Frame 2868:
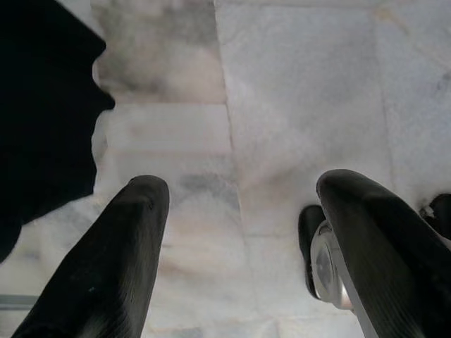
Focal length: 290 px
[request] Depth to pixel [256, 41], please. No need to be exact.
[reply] approx. 628 millimeters
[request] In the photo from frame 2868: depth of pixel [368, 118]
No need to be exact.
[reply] approx. 592 millimeters
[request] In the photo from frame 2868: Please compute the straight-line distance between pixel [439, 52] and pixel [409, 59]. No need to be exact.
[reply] approx. 57 millimeters
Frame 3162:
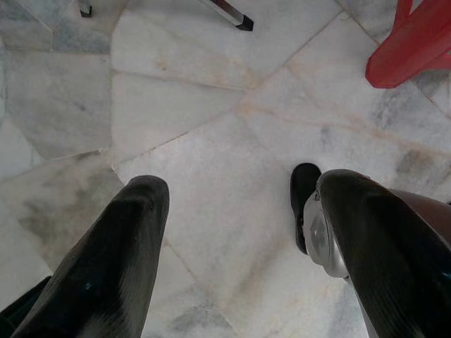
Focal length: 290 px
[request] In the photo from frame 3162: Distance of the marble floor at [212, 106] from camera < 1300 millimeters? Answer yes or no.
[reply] yes
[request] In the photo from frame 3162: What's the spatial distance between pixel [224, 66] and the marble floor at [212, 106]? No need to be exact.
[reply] approx. 94 millimeters
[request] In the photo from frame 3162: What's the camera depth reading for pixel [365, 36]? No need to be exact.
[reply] approx. 608 millimeters
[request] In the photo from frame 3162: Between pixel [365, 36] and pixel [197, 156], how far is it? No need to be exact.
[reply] approx. 450 millimeters
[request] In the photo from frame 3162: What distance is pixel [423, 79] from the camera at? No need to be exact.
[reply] approx. 594 millimeters
